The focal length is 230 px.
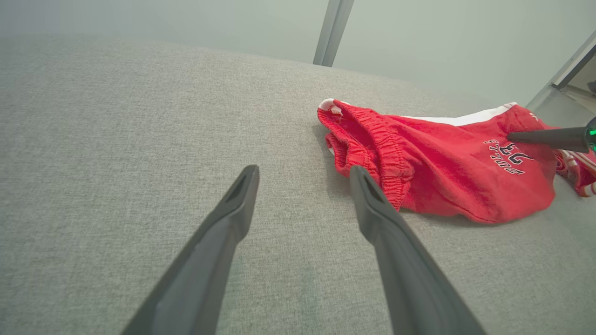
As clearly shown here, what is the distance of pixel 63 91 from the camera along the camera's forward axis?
0.661 ft

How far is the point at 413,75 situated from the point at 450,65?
0.129 metres

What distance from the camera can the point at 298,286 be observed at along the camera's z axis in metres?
0.143

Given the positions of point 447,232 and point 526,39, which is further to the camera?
point 526,39

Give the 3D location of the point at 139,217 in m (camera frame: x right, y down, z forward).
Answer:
(-0.102, 0.037, 0.144)

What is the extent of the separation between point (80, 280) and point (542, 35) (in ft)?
3.940

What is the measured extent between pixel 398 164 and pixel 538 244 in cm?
18.9

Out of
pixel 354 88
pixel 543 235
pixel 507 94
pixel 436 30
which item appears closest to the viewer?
pixel 543 235

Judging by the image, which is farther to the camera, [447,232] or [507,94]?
[507,94]

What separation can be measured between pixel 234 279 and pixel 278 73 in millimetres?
271

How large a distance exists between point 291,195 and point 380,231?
109 millimetres

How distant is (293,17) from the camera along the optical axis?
608 millimetres

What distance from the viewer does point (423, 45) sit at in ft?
2.316

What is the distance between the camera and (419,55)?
0.726m

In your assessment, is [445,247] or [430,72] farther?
[430,72]

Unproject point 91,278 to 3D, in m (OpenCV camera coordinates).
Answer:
(-0.113, 0.064, 0.118)

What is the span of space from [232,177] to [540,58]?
1.157 m

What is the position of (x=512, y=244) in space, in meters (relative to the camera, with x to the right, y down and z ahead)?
(0.208, 0.081, 0.211)

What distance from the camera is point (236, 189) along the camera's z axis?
0.093 metres

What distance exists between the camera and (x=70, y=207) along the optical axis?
0.450 feet

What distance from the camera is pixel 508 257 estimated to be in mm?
200

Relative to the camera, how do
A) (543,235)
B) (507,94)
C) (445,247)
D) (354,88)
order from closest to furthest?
(445,247), (543,235), (354,88), (507,94)

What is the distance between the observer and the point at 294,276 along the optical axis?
146 mm
